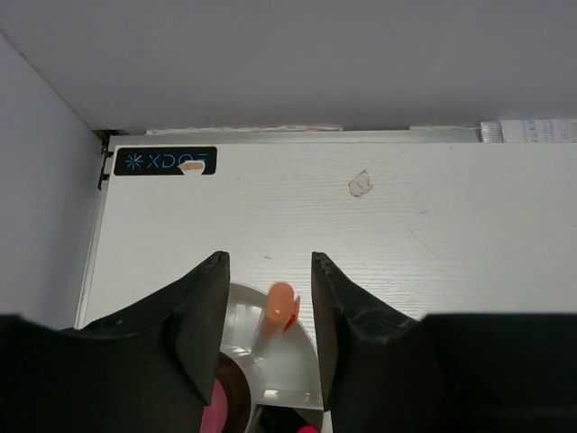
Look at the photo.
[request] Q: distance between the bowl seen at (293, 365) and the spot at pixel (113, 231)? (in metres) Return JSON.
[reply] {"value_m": 0.235}
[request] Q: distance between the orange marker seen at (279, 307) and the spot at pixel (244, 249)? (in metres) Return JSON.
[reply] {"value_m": 0.119}
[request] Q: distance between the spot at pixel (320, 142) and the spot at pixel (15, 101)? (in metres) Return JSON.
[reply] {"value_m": 0.292}
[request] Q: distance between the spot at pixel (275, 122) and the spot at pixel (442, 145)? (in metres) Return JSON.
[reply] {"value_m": 0.188}
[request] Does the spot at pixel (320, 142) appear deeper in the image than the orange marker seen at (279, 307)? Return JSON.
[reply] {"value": true}
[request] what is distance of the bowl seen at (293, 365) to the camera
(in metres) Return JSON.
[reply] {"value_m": 0.239}
